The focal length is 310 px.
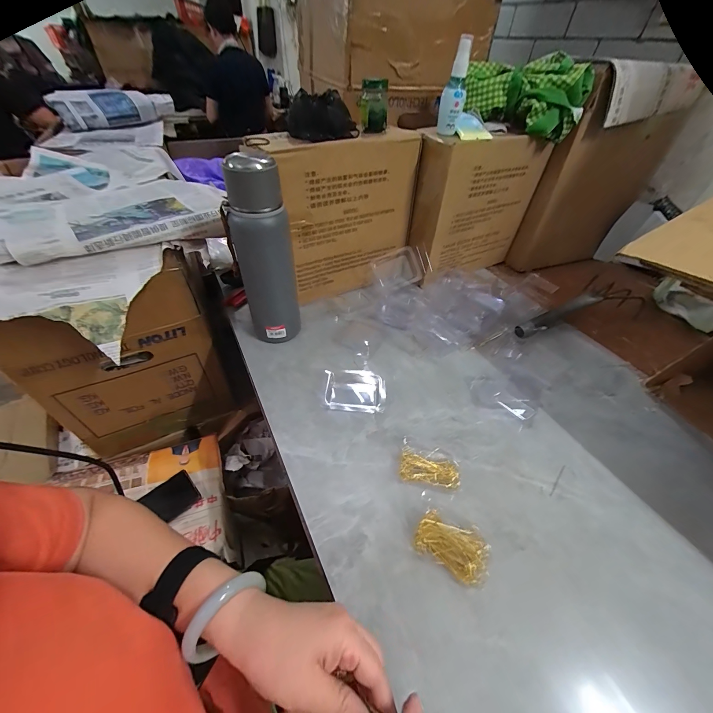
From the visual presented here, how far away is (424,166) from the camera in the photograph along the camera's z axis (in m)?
0.559

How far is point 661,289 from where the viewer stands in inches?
26.72

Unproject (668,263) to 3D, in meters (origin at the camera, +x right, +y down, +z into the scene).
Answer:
(0.359, -0.107, 0.354)

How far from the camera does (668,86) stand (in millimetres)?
584

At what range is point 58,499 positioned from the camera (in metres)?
0.260

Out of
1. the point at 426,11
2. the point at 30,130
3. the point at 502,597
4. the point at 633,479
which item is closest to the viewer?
the point at 502,597

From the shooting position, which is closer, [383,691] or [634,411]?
[383,691]

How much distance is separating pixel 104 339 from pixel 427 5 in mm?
822

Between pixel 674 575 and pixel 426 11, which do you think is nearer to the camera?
pixel 674 575

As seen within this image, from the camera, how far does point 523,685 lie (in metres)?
0.259

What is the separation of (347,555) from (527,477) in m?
0.244

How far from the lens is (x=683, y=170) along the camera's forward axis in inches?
28.27

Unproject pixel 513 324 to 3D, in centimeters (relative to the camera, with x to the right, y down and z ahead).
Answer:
(30.3, -6.2, 59.3)

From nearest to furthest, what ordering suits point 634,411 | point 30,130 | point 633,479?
point 633,479 < point 634,411 < point 30,130

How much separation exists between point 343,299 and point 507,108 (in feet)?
1.558

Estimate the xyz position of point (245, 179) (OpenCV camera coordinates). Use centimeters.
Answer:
(-13.7, -21.8, 37.8)

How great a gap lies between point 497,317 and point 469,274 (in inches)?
7.84

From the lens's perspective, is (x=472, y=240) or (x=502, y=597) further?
(x=472, y=240)

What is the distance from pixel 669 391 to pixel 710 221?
0.833 ft

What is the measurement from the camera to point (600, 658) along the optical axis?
271 mm

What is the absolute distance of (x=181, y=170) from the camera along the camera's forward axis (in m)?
0.929

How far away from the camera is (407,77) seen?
0.644 metres

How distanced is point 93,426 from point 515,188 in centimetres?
102.3
